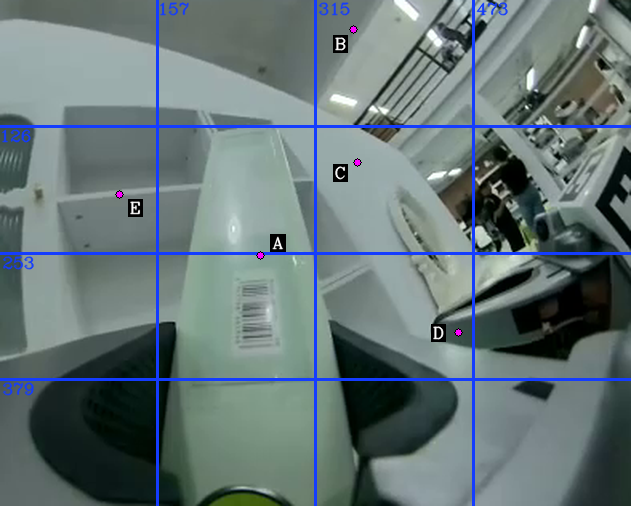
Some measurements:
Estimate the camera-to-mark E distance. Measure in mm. 353 mm
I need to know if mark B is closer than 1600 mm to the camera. Nope
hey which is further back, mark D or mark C Mark C
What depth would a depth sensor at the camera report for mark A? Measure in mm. 117 mm
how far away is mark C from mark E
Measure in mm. 1554 mm
